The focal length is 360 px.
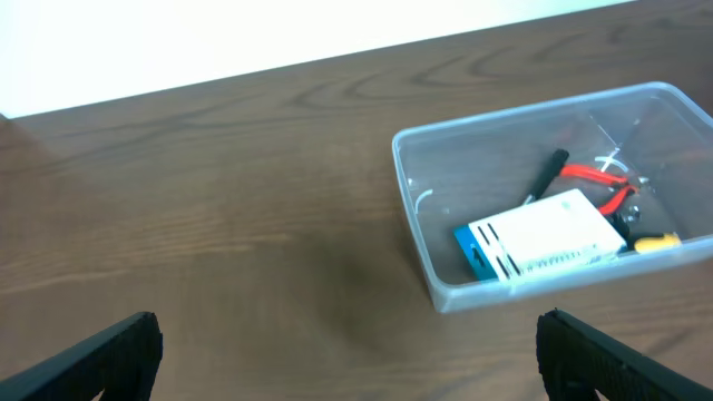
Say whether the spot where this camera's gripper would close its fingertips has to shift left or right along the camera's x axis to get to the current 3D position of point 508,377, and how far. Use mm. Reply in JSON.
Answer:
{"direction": "right", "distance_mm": 142}

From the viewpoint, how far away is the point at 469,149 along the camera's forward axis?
0.452 m

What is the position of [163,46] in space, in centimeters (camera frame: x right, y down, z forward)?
(-31.5, -24.8, 57.5)

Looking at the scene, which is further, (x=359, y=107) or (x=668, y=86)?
(x=359, y=107)

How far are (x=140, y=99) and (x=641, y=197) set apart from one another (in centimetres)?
76.4

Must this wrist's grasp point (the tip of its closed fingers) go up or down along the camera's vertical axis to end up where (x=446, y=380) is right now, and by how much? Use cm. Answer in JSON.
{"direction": "down", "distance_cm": 13.7}

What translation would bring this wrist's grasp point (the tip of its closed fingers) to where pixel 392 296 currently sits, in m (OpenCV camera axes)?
(0.037, 0.070, 0.297)

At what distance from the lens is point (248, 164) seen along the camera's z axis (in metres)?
0.518

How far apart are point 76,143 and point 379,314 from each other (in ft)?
1.844

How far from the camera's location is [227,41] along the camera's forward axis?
1.915 ft

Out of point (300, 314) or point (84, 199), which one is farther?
point (84, 199)

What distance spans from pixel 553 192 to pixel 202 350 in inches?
17.36

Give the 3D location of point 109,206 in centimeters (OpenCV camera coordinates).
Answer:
(-34.9, 0.8, 50.0)

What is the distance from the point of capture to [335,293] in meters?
0.401

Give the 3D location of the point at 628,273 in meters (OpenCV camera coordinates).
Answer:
(0.282, 0.076, 0.375)

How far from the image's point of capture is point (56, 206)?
1.673 ft

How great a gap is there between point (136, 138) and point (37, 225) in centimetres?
17.8

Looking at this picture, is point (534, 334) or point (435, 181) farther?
point (435, 181)

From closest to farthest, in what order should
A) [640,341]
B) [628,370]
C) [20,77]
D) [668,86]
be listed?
[628,370] < [640,341] < [668,86] < [20,77]

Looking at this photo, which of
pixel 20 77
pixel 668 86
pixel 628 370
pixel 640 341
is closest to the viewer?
pixel 628 370

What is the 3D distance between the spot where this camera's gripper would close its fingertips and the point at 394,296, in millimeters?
307

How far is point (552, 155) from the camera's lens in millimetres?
474

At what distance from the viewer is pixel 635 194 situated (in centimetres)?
42.6

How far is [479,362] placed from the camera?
13.72 inches

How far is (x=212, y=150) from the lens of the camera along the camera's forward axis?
0.540m

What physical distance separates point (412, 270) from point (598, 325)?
191 mm

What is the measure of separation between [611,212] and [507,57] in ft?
1.047
